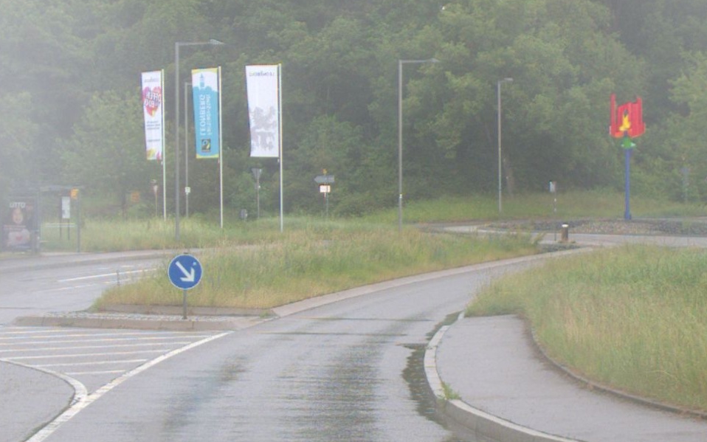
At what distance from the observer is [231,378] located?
43.0m

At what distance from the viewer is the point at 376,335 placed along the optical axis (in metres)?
43.2

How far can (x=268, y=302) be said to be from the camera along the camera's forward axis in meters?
50.3

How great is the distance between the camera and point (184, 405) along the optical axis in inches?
1694

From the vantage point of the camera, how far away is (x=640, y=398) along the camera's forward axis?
22702mm

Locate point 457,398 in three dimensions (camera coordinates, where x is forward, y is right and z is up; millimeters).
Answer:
(23888, 988, -1659)

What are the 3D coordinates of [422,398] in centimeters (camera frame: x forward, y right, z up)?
(2563, 70, -179)

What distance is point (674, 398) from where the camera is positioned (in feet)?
72.1

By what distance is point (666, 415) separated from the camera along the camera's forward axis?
2082 centimetres

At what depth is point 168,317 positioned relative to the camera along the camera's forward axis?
1671 inches

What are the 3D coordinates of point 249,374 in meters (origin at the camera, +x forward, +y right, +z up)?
(43.02, -1.78, -2.59)

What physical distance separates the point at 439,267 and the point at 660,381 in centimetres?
5420

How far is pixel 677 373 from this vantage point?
74.8 ft
